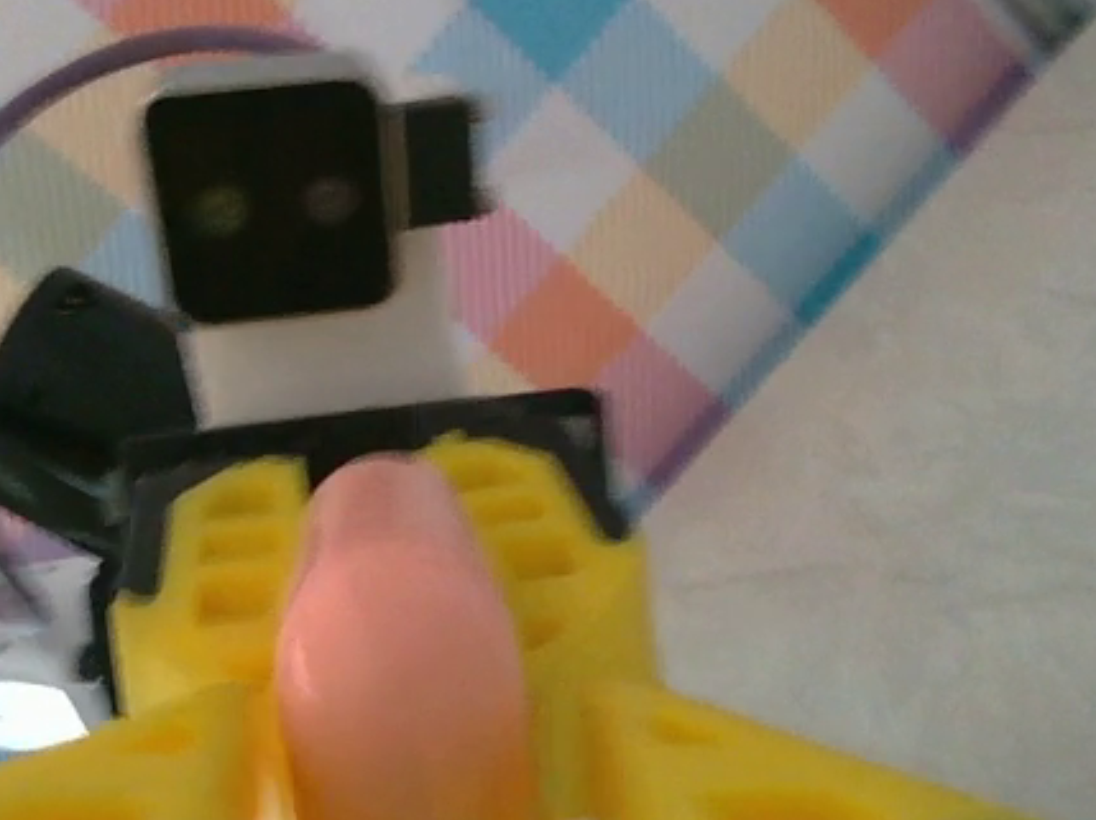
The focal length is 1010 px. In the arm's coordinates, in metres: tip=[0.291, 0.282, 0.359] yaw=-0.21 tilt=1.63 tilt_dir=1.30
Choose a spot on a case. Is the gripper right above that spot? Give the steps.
Case: pixel (392, 685)
Where the gripper would land: (420, 734)
Offset right in the image ≈ 0.008 m, after correcting for the viewing angle (in raw pixels, the point is left of the landing spot)
Offset up in the image ≈ -0.010 m, after correcting for the viewing angle (in raw pixels, the point is above the landing spot)
Image right, in the arm's axes = (cos(yaw), sin(yaw)) = (cos(-0.21), sin(-0.21)) = (0.978, -0.208)
Image up, in the arm's axes = (-sin(yaw), cos(yaw)) = (0.208, 0.978)
Move = offset right × image right + offset up × image up = 0.008 × (0.978, -0.208) + (-0.010) × (0.208, 0.978) = (0.006, -0.011) m
Goal = tip + move = (0.291, 0.282) + (0.006, -0.011) = (0.297, 0.271) m
Distance to move = √(0.006² + (-0.011)²) = 0.013 m
Lined up (within 0.02 m)? 0.013 < 0.02, so yes
